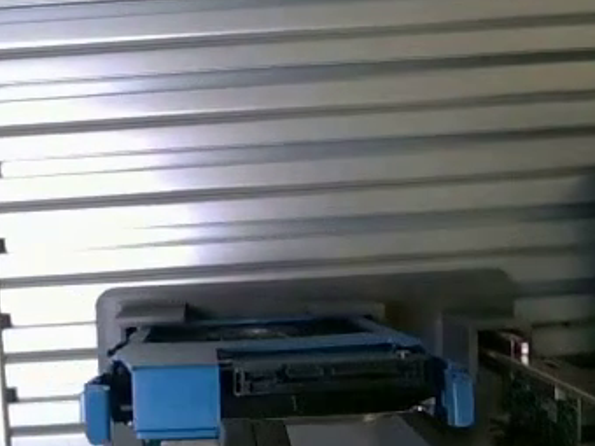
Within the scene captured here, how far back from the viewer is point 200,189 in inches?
14.20

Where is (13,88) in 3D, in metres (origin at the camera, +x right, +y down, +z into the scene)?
(-0.150, -0.072, 0.350)

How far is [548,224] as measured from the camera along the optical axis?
1.266 ft

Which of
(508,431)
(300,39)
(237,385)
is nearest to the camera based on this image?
(237,385)

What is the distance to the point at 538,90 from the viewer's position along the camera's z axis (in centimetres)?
38.5

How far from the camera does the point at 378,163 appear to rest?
0.374 meters

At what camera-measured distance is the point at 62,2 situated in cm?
35.3

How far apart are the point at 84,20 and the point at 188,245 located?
5.14 inches

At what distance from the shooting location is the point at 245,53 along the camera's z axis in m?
0.364

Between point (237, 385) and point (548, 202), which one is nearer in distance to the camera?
point (237, 385)

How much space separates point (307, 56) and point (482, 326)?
0.529 ft

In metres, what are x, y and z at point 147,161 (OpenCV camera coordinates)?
(-0.079, -0.032, 0.357)

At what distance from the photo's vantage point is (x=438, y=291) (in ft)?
1.228

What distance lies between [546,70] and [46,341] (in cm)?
30.1

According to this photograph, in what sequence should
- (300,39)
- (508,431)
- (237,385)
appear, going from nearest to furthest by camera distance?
(237,385) < (508,431) < (300,39)

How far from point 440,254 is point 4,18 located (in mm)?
263

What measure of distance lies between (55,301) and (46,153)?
0.079 meters

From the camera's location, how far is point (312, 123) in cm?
36.9

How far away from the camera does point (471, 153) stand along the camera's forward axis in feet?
1.248

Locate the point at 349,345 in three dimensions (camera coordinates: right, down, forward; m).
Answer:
(0.017, 0.043, 0.243)

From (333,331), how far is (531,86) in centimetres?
18.3

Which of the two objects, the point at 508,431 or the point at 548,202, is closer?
the point at 508,431

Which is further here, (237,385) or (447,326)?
(447,326)
